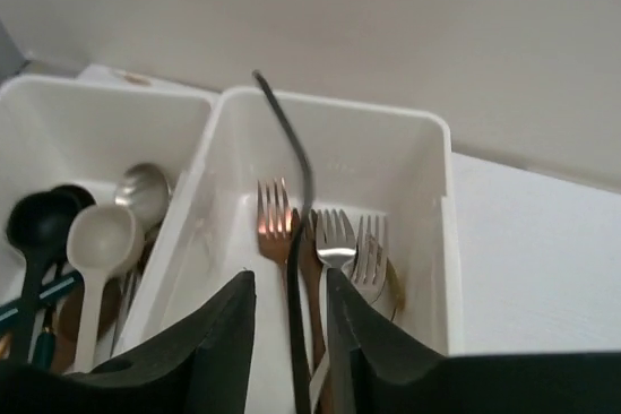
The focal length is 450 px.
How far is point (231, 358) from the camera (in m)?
0.096
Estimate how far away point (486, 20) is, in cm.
29.1
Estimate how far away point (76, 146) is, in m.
0.341
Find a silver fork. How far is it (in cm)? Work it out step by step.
Position in the image: (373, 240)
Edge pixels: (357, 257), (387, 261)
Apparent size = √((387 − 357)² + (261 − 257)²) = 30 px
True size ≈ 2.1 cm
Distance from the camera = focal length × true size ÷ apparent size = 450 × 2.1 ÷ 30 = 31.5 cm
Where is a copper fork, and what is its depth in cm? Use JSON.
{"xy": [273, 201], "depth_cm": 33.2}
